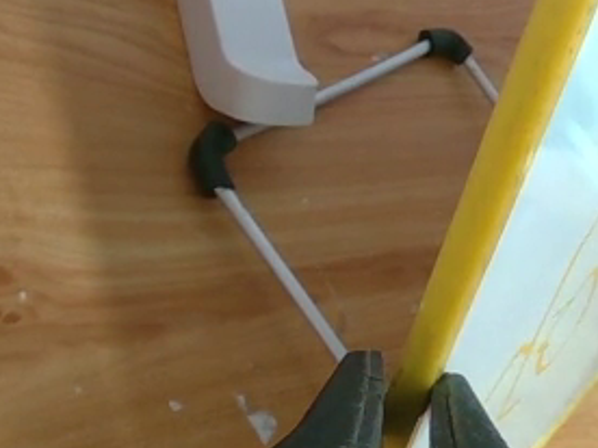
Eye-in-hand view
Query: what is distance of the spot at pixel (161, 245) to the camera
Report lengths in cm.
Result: 28.3cm
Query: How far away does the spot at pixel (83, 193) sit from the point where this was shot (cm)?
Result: 27.3cm
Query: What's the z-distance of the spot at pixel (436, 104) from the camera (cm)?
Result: 38.1cm
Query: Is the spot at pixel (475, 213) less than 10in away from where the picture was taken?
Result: yep
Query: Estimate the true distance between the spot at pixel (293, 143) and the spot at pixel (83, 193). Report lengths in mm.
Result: 82mm
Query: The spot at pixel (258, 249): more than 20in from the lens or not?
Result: nope
